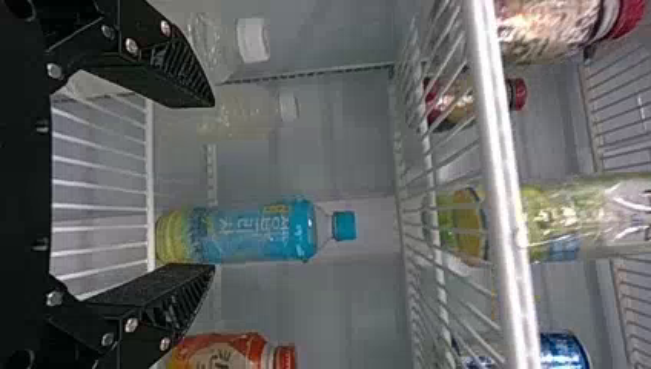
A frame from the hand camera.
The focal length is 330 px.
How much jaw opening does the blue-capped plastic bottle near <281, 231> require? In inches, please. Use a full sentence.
For the blue-capped plastic bottle near <281, 231>, the width is 2.0 in.

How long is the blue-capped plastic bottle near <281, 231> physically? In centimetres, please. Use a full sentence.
The object referred to as the blue-capped plastic bottle near <281, 231> is roughly 20.1 cm long.

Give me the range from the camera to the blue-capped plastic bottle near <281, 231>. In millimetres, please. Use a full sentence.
The camera sees the blue-capped plastic bottle near <281, 231> at a depth of 321 mm.

